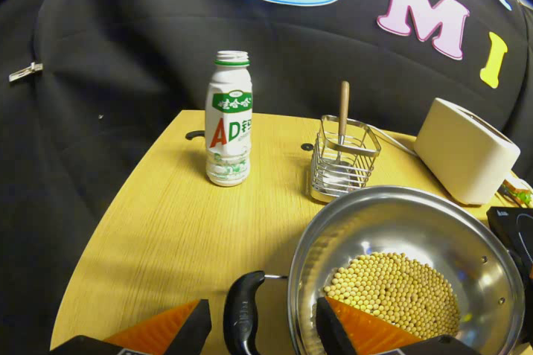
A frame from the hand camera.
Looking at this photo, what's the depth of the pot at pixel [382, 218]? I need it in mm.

245

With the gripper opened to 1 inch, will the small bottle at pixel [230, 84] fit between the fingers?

no

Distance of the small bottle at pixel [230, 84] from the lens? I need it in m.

0.230

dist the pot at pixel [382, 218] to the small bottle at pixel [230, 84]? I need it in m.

0.233

